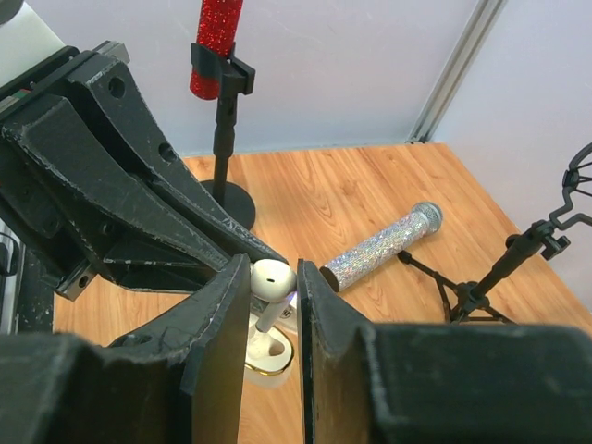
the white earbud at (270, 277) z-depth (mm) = 140
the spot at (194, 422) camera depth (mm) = 67
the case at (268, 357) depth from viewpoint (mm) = 177
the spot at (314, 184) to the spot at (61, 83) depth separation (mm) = 512
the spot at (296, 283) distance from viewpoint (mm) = 137
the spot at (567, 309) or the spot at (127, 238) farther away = spot at (567, 309)
